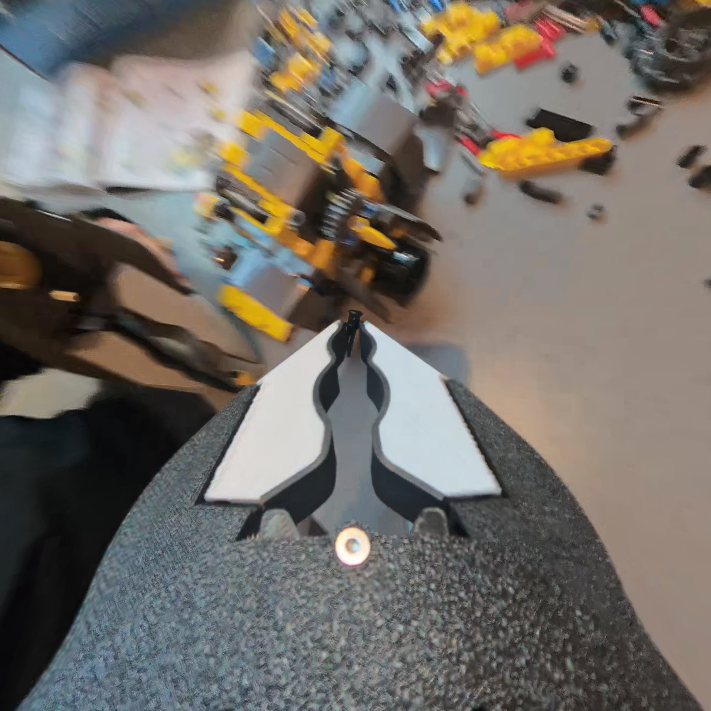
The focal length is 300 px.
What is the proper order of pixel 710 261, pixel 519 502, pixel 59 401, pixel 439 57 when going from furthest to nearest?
pixel 59 401 → pixel 439 57 → pixel 710 261 → pixel 519 502

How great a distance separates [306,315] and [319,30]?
0.257 meters

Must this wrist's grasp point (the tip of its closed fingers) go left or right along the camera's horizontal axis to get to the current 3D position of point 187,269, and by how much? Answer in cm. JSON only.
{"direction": "left", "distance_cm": 15.5}

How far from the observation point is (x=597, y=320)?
0.164 m

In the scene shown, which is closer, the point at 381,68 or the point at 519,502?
the point at 519,502

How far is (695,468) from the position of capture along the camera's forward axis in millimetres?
143

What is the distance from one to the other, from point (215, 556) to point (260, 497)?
0.014 m

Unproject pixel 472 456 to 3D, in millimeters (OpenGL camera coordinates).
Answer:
(29, -24, -73)

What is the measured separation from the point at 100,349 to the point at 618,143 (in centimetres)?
33.5

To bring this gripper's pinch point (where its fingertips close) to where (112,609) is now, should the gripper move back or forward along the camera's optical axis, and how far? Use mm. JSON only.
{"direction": "back", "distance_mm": 105}

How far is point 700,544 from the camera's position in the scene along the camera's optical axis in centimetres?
13.8

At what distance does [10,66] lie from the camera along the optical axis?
17.20 inches

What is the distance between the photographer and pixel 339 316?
0.715 feet

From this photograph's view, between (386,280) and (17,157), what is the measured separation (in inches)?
22.32

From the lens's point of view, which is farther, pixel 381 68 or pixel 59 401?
pixel 59 401

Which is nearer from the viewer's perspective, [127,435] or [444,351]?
[444,351]

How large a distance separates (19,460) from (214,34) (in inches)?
18.27

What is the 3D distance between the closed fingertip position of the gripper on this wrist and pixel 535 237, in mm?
126

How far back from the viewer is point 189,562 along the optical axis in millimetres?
53

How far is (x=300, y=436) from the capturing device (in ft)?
0.254

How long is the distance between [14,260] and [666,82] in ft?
1.204

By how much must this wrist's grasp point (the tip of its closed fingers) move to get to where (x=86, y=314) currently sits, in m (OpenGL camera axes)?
(-0.165, 0.011, -0.031)

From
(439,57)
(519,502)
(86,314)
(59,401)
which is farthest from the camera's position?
(59,401)

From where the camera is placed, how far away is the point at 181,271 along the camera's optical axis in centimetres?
27.6

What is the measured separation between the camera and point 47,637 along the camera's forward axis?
233mm

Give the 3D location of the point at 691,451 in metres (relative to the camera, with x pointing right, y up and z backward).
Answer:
(0.162, -0.047, -0.144)

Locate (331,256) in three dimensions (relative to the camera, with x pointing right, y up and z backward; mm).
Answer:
(-13, 55, -168)
